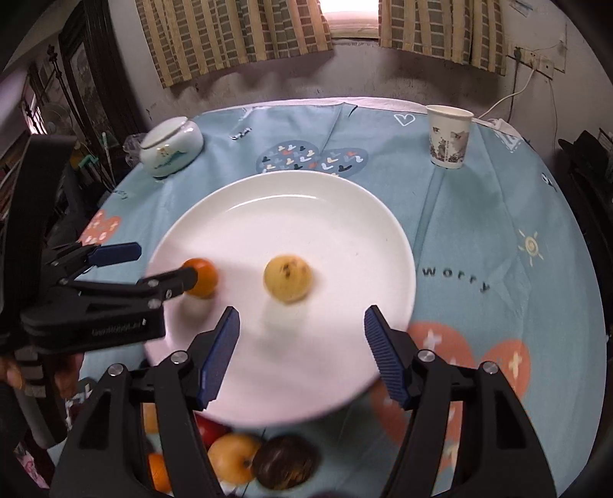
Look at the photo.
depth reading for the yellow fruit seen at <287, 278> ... 18.1 centimeters
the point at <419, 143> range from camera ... 31.4 centimeters
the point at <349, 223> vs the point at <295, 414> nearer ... the point at <295, 414>
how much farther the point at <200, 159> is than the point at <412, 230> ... 16.7 centimeters
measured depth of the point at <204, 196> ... 31.9 centimeters
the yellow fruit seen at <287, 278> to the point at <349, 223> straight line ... 9.0 centimeters
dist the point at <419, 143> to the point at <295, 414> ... 38.5 centimeters
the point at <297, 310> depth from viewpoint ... 19.2 centimeters
